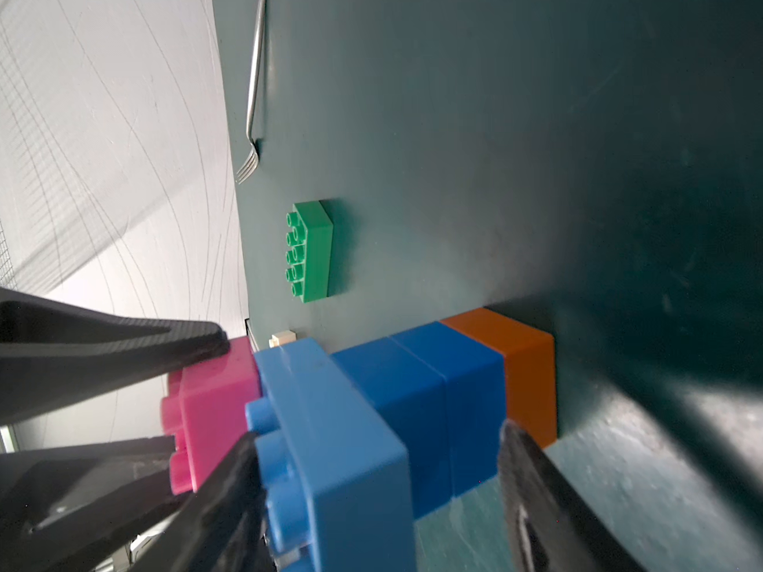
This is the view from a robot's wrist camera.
Relative to my fingers, the studded spoon @ 257,54 is on my left.
Along the gripper's pointing direction, the studded spoon @ 257,54 lies ahead of the fingertips by 35.5 cm.
To aim directly at the studded spoon @ 257,54, the end effector must shift, in its own camera frame, up.
